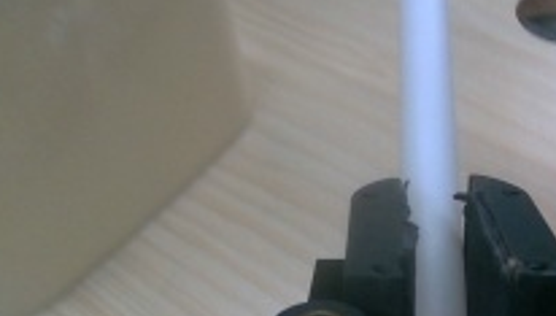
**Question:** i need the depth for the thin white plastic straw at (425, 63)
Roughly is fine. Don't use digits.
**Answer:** One hundred thirty millimetres.

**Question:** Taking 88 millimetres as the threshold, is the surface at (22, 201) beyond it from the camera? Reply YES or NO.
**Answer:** YES.

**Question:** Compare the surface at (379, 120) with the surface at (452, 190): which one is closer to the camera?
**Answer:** The surface at (452, 190).

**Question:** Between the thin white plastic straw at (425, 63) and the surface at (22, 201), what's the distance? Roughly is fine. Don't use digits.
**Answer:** One hundred thirty-one millimetres.

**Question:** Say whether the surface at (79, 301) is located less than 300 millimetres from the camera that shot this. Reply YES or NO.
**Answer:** YES.

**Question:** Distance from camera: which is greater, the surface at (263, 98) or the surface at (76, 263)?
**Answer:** The surface at (263, 98).

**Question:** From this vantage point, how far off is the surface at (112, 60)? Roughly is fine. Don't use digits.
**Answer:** One hundred ninety-one millimetres.

